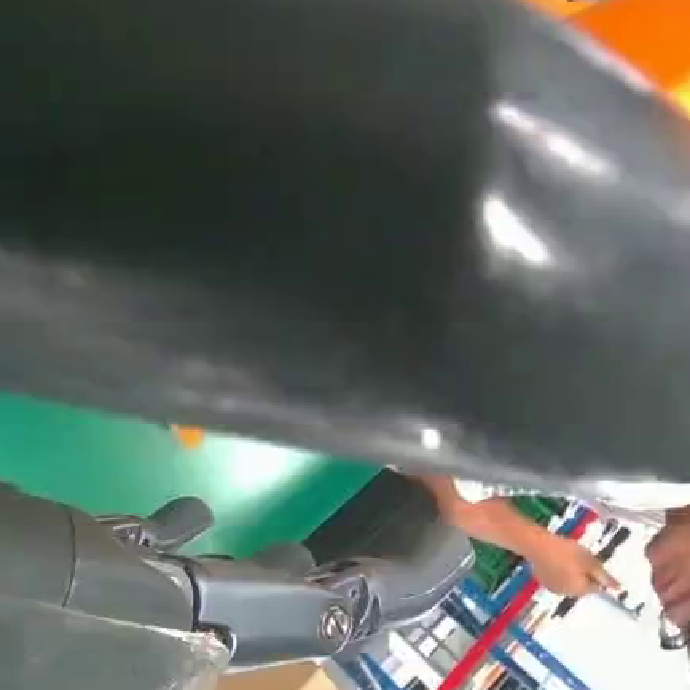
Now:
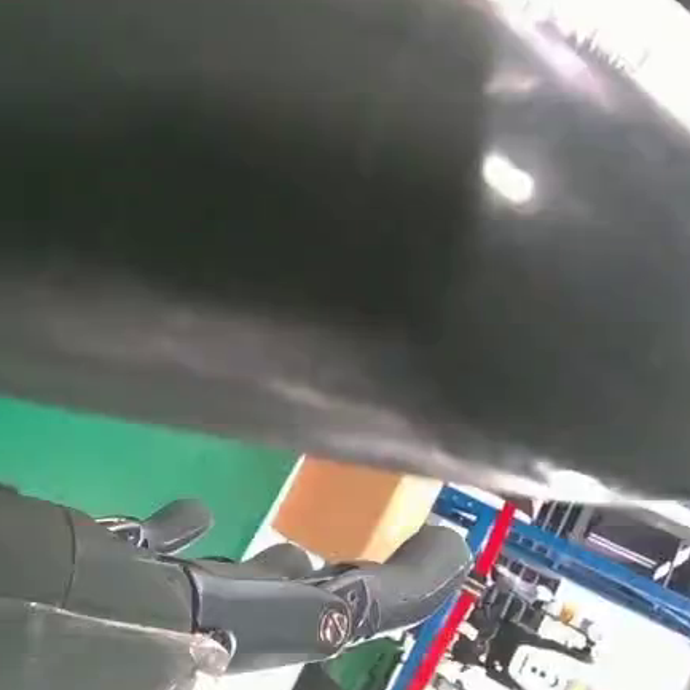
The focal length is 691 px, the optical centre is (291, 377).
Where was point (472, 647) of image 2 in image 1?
out of view
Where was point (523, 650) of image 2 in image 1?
out of view
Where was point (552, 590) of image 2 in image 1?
out of view
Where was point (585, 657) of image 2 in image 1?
out of view
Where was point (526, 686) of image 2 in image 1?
out of view
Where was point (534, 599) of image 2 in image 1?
out of view
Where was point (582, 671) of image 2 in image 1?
out of view
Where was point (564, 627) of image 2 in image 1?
out of view
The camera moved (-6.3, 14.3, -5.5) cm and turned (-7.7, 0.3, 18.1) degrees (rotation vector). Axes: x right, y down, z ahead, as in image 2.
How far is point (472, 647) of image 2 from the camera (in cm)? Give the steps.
In image 1: out of view, so can't triangulate
Depth: about 337.8 cm
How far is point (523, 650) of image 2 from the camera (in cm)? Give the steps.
In image 1: out of view, so can't triangulate
Depth: about 323.5 cm
